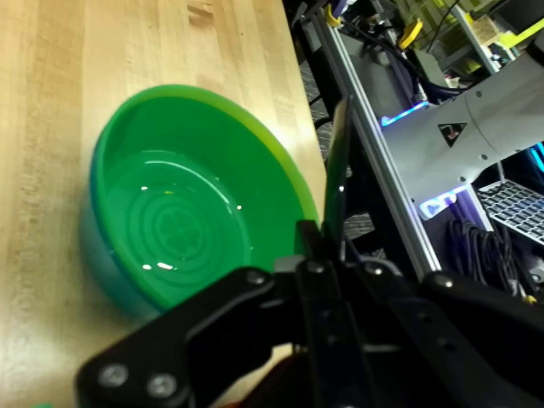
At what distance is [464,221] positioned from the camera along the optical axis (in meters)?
0.733

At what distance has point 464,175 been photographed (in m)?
0.632

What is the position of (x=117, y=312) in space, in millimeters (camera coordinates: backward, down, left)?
(-195, 52, 74)

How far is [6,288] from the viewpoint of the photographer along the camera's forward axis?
16.9 centimetres

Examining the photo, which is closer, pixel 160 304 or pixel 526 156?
pixel 160 304

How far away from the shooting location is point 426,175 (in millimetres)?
644

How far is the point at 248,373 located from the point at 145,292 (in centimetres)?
5.4

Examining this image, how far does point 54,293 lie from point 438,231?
64.3cm

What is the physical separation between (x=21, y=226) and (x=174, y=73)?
0.158 meters

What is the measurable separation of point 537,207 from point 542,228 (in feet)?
0.402

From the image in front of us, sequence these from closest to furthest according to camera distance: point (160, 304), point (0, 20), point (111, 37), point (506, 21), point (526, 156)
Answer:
point (160, 304)
point (0, 20)
point (111, 37)
point (526, 156)
point (506, 21)

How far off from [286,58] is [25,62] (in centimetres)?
24.7

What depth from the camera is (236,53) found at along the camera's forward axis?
35.5 cm

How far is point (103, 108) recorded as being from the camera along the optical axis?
0.786 ft

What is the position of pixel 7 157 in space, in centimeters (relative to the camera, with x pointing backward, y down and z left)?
(-19.1, -2.2, 12.6)

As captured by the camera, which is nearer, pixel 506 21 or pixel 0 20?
pixel 0 20

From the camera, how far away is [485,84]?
0.595 metres

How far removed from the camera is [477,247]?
690mm

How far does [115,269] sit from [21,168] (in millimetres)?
85

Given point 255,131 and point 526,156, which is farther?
point 526,156

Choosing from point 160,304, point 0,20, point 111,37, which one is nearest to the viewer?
point 160,304

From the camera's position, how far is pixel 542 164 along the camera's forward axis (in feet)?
3.486

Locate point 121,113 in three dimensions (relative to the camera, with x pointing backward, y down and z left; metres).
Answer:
(-0.172, -0.038, 0.063)
